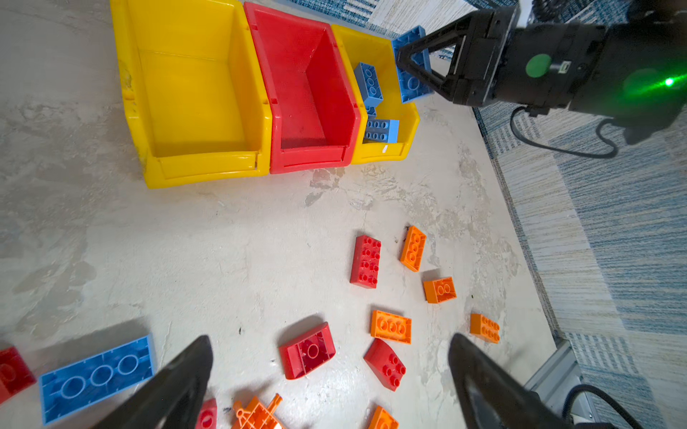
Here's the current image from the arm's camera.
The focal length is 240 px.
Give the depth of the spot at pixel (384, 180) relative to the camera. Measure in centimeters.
Maybe 41.1 centimeters.

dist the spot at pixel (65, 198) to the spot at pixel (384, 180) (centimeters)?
Roughly 38.6 centimeters.

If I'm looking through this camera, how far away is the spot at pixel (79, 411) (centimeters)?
It's about 18.9 centimeters away.

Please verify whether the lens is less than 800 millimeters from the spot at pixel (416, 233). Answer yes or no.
Yes.

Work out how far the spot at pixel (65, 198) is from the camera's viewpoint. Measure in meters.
Depth: 0.217 meters.

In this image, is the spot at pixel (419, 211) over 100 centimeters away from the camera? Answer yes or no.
No.

